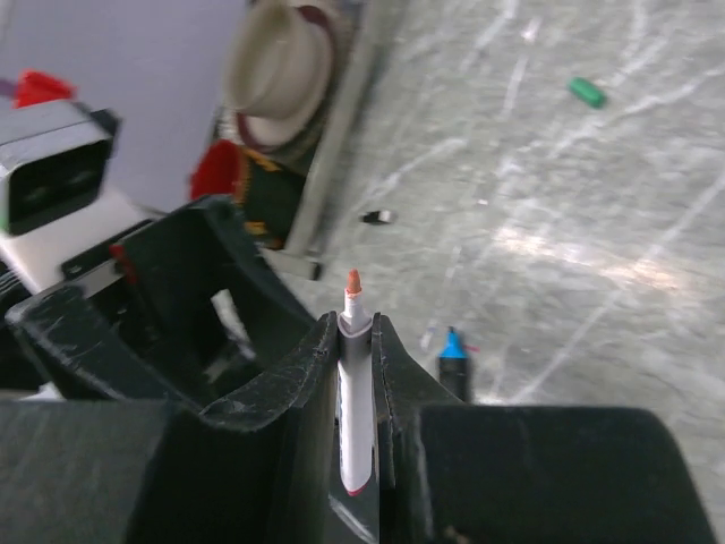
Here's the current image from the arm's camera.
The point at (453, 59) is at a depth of 46 cm.
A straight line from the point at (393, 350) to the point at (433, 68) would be 45 cm long.
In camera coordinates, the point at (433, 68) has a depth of 48 cm.
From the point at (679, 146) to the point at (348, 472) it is 30 cm.
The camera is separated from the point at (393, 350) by 11 cm.
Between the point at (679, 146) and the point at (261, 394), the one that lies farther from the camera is the point at (679, 146).
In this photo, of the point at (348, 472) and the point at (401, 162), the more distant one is the point at (401, 162).
